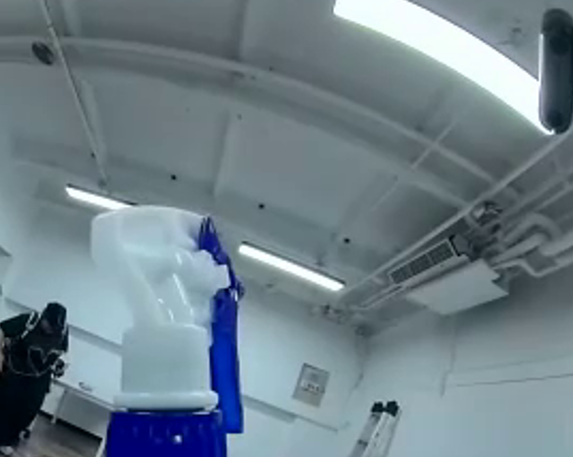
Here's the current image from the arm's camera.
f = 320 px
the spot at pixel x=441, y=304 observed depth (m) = 3.21
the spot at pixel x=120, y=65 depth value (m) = 2.45
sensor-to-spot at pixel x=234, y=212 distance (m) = 3.86
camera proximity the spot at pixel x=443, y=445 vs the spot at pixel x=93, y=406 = spot at pixel x=443, y=445
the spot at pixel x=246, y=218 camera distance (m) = 3.92
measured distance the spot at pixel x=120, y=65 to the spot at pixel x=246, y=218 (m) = 2.11
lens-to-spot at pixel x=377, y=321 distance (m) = 4.69
